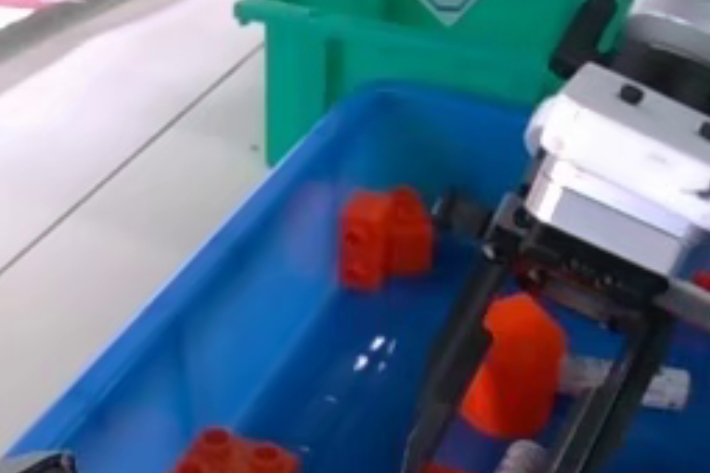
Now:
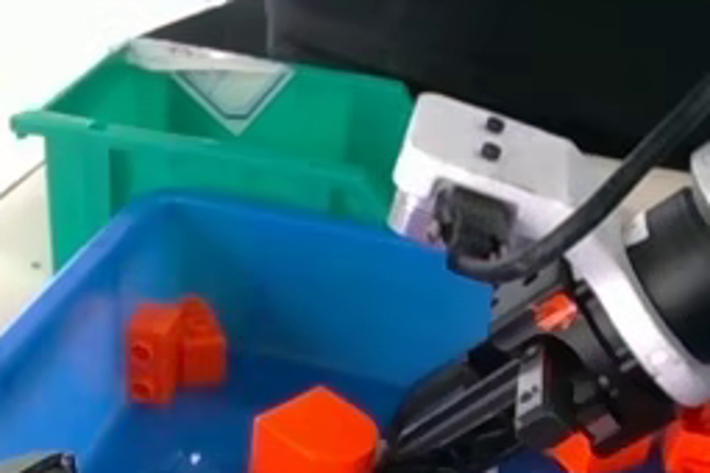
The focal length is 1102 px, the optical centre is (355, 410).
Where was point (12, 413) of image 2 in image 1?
[242, 290]
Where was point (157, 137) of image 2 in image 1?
[372, 27]
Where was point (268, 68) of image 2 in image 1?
out of view
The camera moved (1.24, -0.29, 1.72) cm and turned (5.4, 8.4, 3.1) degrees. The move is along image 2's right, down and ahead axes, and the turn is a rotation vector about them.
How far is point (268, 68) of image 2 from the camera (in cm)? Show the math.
Same point in image 1: out of view, so can't triangulate
Estimated depth ≈ 50.7 cm
